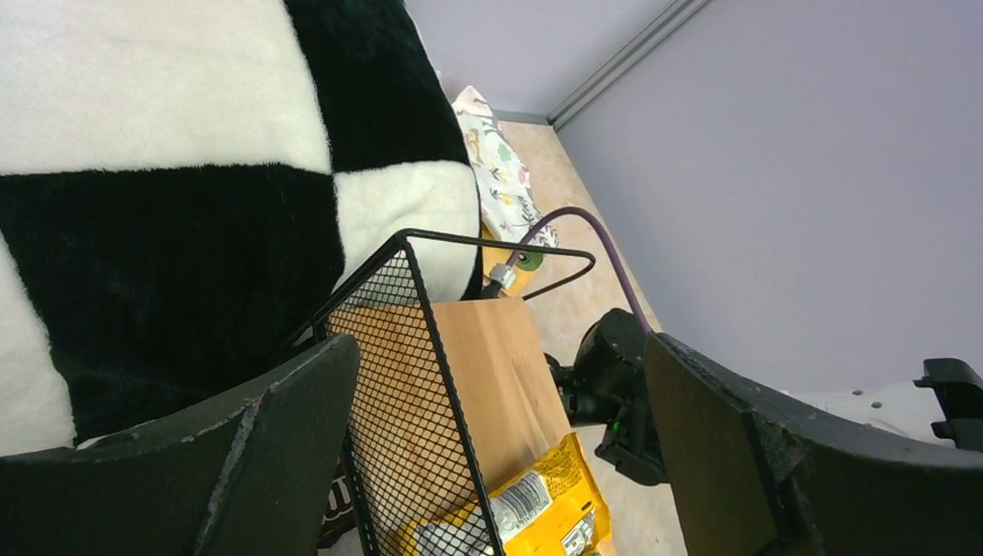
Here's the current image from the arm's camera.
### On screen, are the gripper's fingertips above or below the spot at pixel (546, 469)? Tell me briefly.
In the 2D image, the gripper's fingertips are above the spot at pixel (546, 469).

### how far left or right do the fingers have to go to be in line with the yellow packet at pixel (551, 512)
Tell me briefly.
2.6 centimeters to the right, more or less.

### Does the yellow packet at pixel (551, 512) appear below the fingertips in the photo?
Yes.

